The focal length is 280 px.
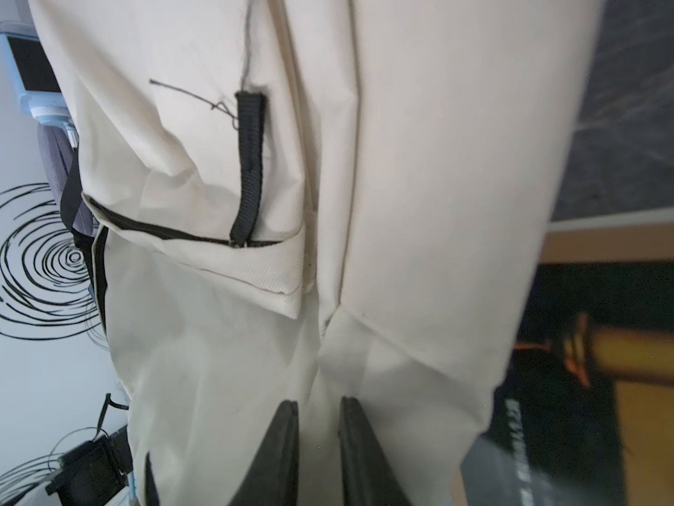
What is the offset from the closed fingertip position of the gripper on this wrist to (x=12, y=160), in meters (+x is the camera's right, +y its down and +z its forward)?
(-0.588, -0.209, 0.378)

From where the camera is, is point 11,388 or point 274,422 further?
point 11,388

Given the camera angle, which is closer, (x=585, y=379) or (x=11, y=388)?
(x=585, y=379)

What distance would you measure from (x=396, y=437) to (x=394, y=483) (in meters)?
0.021

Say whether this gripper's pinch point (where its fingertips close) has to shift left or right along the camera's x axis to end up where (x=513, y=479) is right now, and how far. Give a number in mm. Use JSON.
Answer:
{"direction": "right", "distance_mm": 57}

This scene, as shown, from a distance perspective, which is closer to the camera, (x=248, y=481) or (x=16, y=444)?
(x=248, y=481)

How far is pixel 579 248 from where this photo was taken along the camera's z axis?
0.063 meters

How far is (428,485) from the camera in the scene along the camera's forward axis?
84 mm

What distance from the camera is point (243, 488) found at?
2.35 inches

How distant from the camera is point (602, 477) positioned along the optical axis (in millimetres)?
72

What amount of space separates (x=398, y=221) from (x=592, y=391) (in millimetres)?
56

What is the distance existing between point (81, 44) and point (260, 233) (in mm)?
188

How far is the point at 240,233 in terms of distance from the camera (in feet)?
0.326

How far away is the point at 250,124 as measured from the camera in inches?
3.42

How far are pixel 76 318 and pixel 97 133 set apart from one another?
0.632 metres

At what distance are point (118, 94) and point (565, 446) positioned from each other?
0.245m

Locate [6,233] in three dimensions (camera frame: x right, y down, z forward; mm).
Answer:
(-623, -34, 487)

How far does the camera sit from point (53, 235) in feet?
1.768

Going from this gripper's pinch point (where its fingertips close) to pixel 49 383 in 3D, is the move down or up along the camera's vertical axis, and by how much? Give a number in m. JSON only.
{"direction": "down", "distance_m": 0.221}

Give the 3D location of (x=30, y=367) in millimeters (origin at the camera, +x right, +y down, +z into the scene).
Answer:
(-654, 228, 555)

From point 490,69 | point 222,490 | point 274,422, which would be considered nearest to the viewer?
point 490,69

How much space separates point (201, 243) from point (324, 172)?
62mm

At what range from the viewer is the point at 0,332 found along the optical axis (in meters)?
0.509

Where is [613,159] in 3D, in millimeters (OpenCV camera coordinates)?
(62, -19, 68)

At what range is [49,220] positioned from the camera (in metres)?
0.530

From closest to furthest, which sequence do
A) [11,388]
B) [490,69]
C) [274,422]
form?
[490,69] → [274,422] → [11,388]

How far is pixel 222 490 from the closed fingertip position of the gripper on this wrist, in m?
0.081
